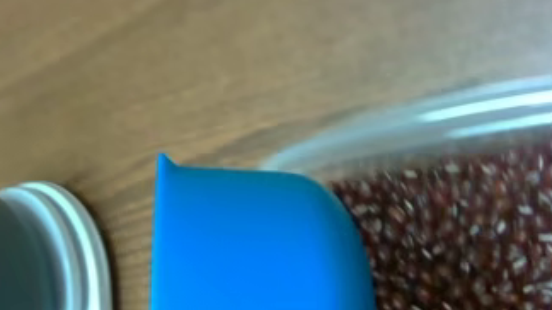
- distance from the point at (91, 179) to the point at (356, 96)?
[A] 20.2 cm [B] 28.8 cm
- [A] 20.2 cm
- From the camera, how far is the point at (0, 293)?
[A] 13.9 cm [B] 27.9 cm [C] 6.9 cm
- [B] 27.9 cm
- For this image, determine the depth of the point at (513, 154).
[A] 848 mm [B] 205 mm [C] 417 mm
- [B] 205 mm
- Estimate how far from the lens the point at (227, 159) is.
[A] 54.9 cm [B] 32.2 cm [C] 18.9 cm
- [B] 32.2 cm
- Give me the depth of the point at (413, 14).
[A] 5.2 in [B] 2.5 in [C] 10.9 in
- [C] 10.9 in
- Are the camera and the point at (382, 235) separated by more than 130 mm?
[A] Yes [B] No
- [A] Yes
